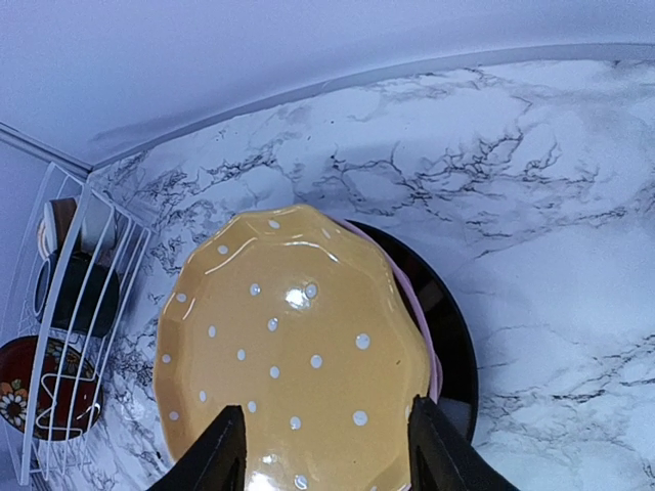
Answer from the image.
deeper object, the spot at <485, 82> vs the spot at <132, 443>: spot at <132, 443>
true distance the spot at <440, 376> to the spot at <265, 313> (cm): 10.2
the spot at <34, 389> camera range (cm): 26.9
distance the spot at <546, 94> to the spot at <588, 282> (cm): 13.1
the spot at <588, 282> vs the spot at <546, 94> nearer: spot at <588, 282>
